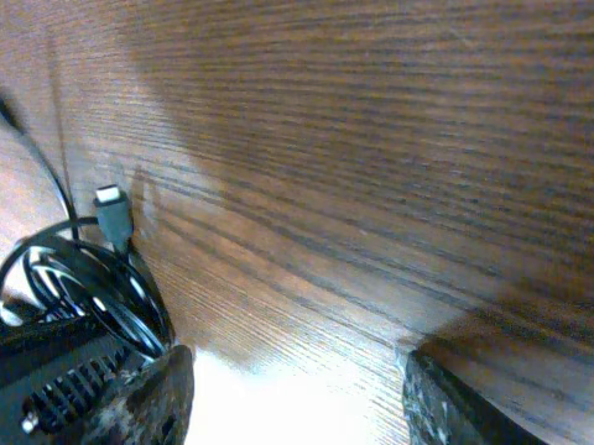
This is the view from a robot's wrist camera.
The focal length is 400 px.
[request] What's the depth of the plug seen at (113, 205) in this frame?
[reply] I'd say 164mm.
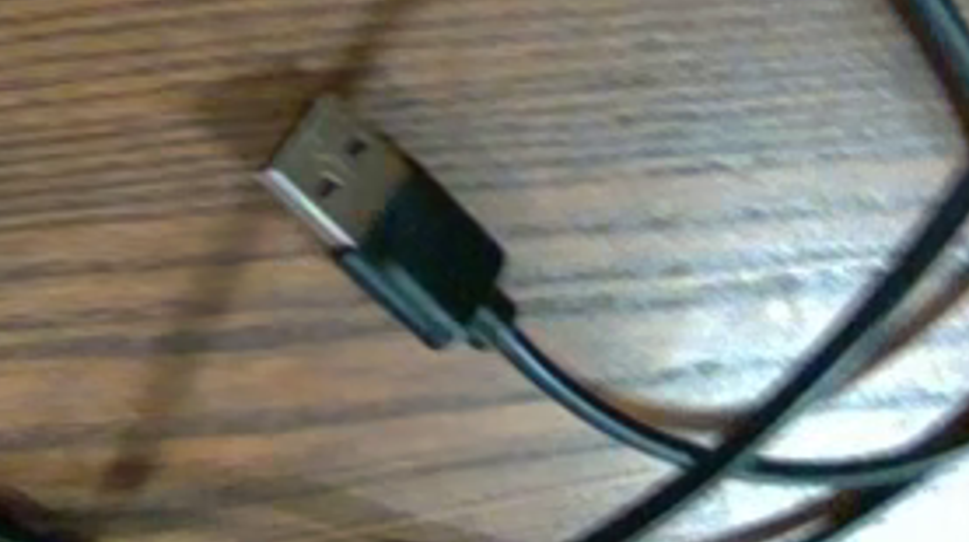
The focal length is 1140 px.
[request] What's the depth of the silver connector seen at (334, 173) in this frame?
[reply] I'd say 130mm.
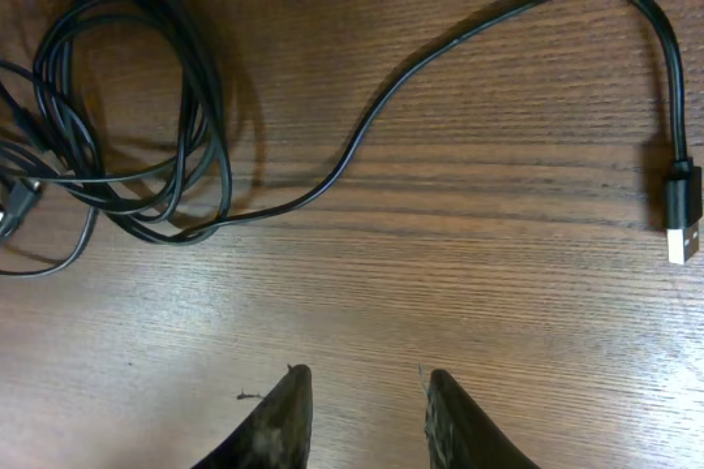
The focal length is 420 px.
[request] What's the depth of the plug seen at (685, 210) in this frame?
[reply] I'd say 130mm.
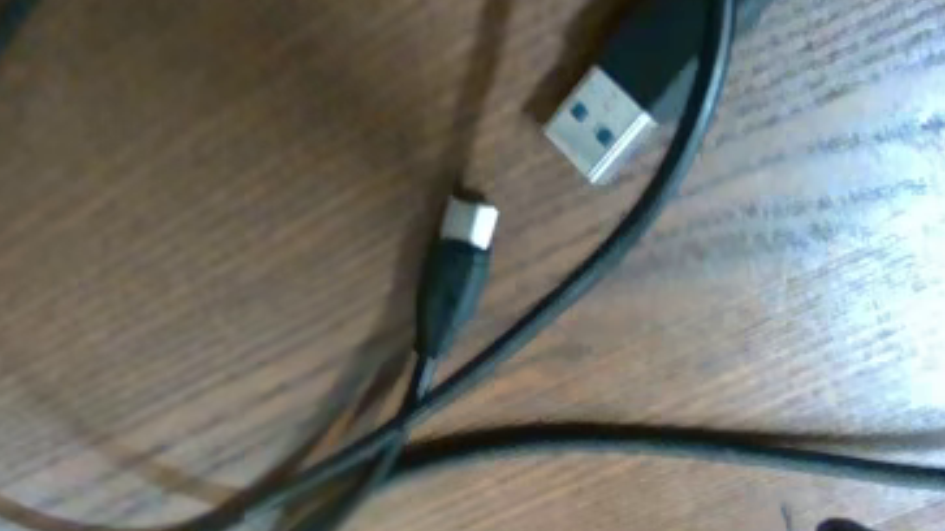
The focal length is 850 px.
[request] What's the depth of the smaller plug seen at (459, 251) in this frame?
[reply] I'd say 141mm.
